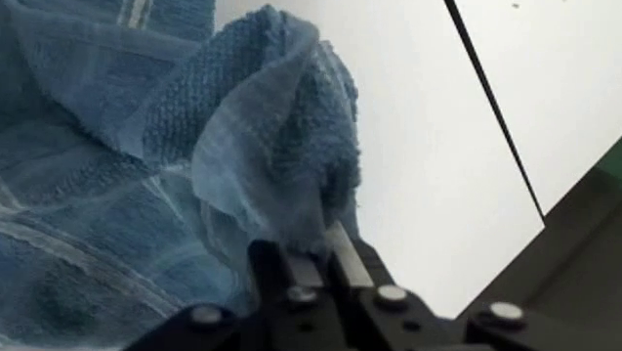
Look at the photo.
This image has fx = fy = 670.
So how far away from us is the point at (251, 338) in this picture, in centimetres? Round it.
12 centimetres
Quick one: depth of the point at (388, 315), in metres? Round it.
0.12 metres
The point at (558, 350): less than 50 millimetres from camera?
No
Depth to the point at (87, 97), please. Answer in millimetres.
259 millimetres
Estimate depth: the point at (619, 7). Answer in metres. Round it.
0.50 metres
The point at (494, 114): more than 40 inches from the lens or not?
No
